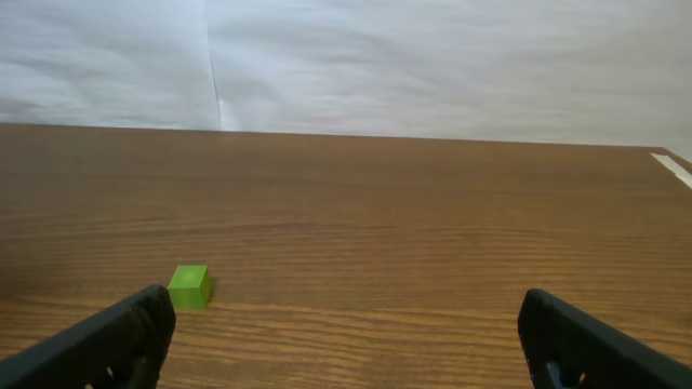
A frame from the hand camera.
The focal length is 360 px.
From the white wall at (433, 65) to the green cube at (190, 286) it is 0.482 m.
In terms of distance to the camera, between the spot at (385, 304) and the white wall at (433, 65) the larger belongs to the white wall at (433, 65).
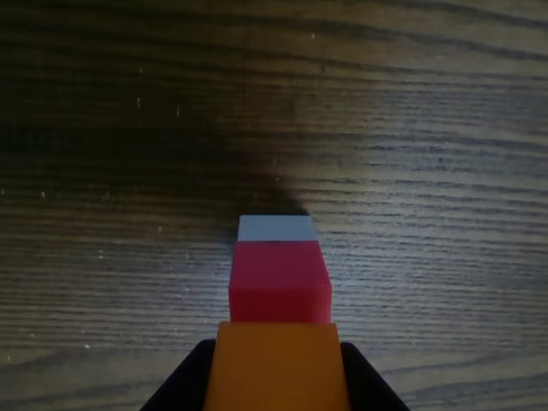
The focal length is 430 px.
From the spot at (54, 169) to the orange cube at (279, 386) it is 0.111 m.
In terms of distance to the camera, between the spot at (28, 96) and the orange cube at (279, 386) the larger belongs to the spot at (28, 96).
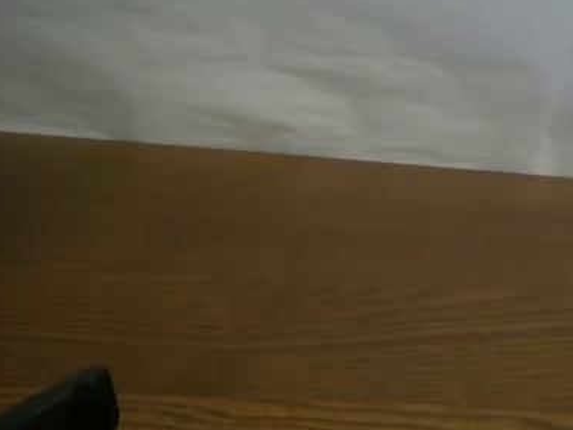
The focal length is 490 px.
From the white wall at (357, 35) to the spot at (208, 239) it is 0.298 m.
In terms of distance to the camera, between the white wall at (357, 35) and the spot at (107, 421) the larger belongs to the white wall at (357, 35).
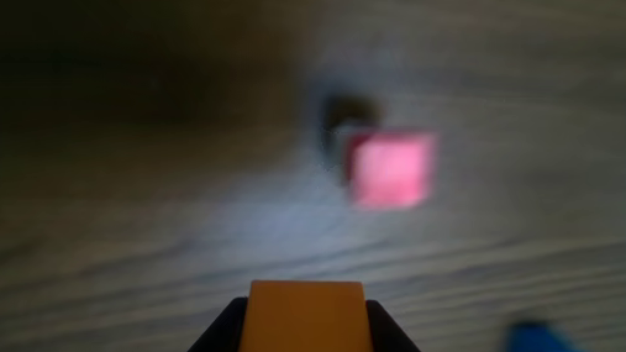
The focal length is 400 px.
From the orange cube at (305, 326) to the pink cube at (390, 168) it is 0.089 m.
In terms of distance to the camera, between the spot at (603, 215) and the orange cube at (305, 326) the larger belongs to the spot at (603, 215).
